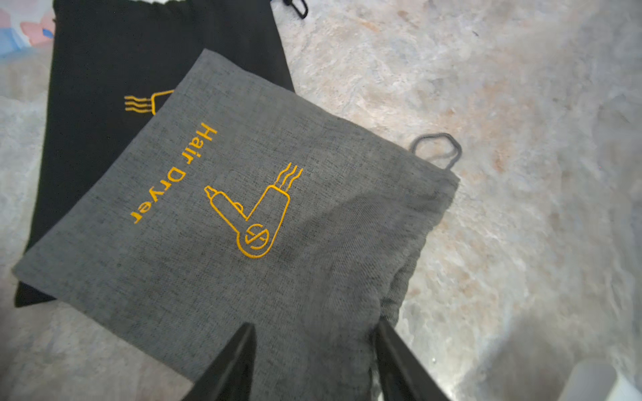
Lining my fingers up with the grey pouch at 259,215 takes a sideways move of 4 centimeters left.
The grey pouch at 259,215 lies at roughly 17 centimeters from the camera.
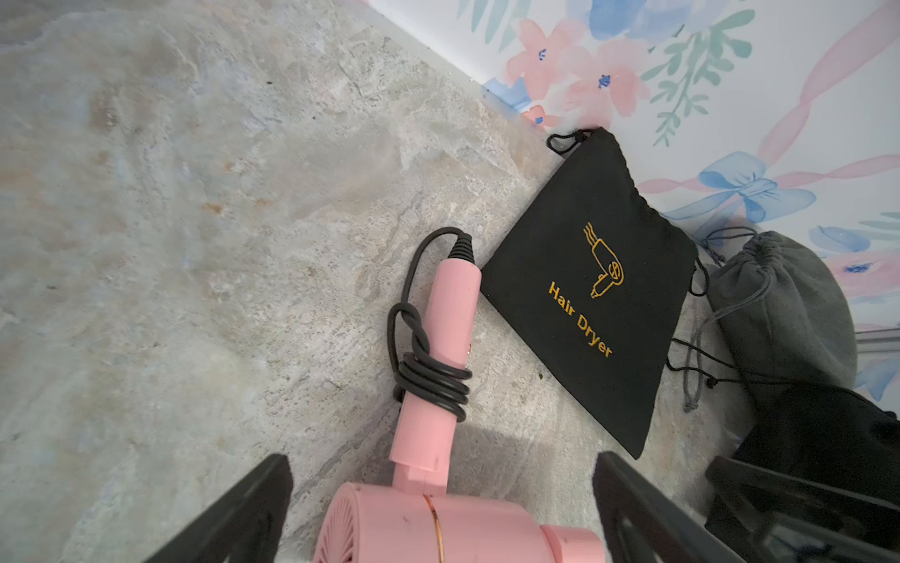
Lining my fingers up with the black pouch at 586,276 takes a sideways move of 14 centimeters right.
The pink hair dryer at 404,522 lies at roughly 14 centimeters from the camera.
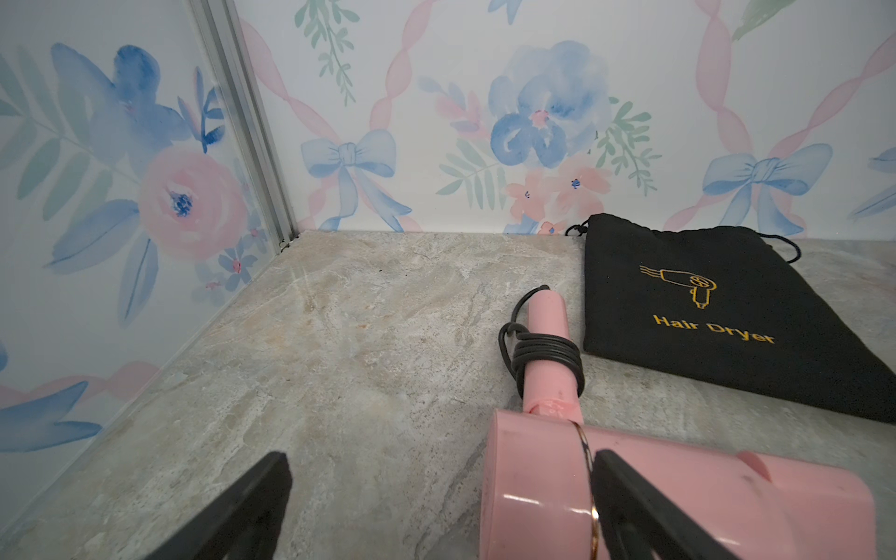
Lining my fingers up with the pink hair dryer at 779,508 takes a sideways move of 13 centimeters right.
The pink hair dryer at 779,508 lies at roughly 12 centimeters from the camera.
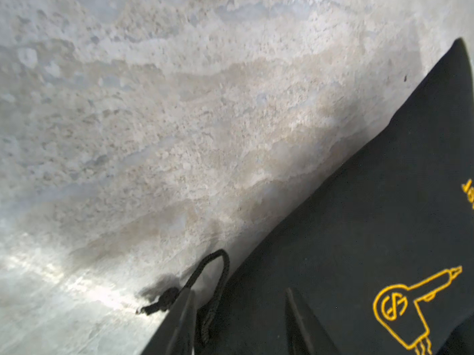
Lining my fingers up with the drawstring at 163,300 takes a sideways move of 4 centimeters left.
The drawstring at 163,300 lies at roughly 12 centimeters from the camera.
